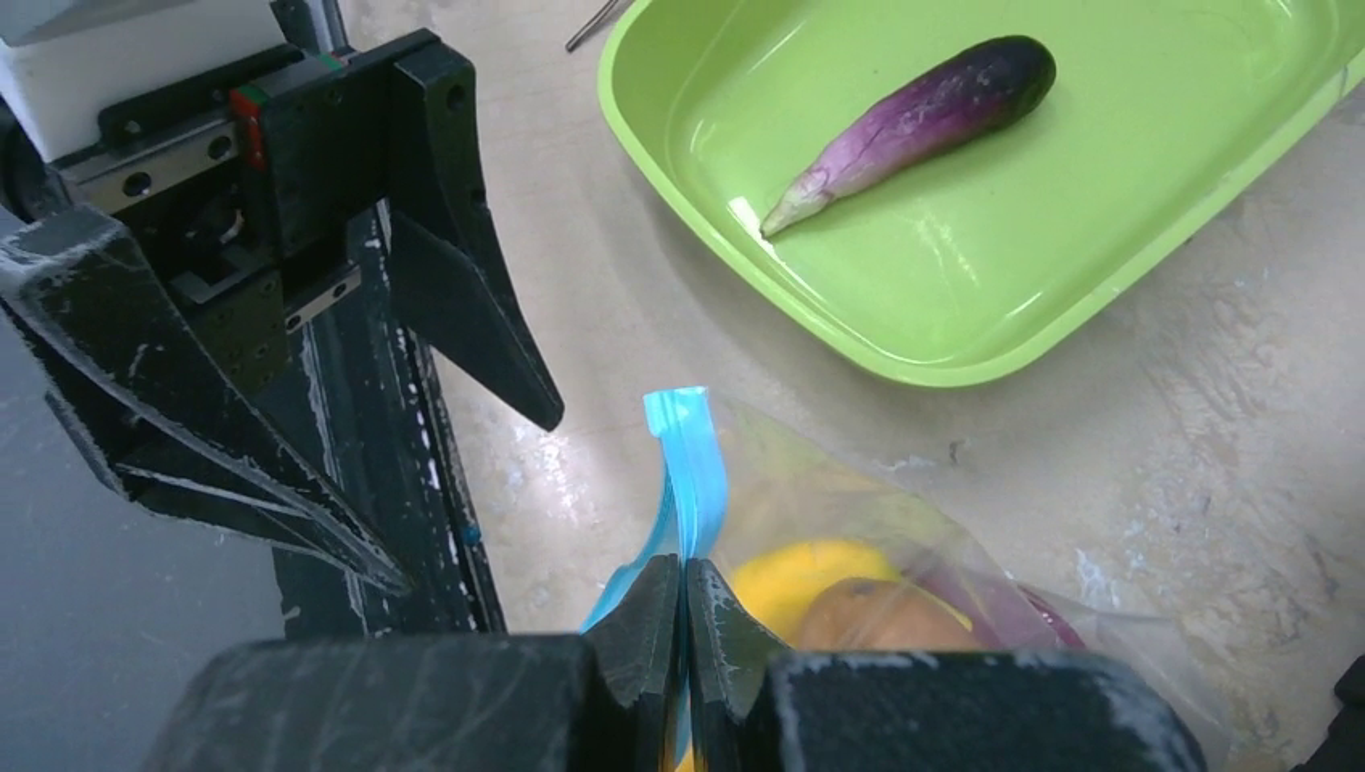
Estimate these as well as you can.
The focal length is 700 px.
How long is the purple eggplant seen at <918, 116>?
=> 147 mm
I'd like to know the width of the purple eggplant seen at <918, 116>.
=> 38 mm
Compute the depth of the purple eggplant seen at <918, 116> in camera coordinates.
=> 361 mm
